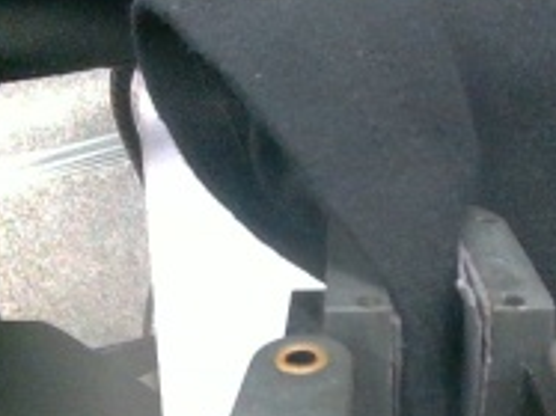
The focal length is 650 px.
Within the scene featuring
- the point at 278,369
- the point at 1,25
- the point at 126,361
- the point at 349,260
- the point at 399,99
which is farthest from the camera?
the point at 126,361

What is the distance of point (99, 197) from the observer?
131.9 cm

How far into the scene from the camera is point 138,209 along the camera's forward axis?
4.216 feet

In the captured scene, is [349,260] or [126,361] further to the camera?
[126,361]

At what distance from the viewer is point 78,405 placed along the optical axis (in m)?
0.289

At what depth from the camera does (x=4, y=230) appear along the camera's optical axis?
1.290 meters

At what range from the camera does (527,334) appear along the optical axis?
7.5 cm

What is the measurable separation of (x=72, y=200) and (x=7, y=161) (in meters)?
0.209

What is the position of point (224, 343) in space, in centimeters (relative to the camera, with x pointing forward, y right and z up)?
(21.5, -1.7, -4.5)

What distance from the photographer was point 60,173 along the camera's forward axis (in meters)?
1.382

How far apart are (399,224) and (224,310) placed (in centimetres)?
13.6

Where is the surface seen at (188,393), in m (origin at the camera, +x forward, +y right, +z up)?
(0.205, -0.027, -0.058)

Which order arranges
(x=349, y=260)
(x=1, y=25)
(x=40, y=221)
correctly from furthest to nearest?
(x=40, y=221) > (x=1, y=25) > (x=349, y=260)

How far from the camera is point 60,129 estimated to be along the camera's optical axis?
148.4 centimetres

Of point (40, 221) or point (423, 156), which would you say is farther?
point (40, 221)

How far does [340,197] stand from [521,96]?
55 mm

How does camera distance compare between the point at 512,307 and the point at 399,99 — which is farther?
the point at 399,99

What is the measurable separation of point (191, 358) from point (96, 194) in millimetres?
1164

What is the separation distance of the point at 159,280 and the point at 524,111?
152 mm

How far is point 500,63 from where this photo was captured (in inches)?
4.96

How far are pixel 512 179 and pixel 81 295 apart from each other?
1110mm

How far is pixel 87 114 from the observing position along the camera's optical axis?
150.8 centimetres

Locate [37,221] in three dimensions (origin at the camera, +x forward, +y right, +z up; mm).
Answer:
(1296, -455, -26)
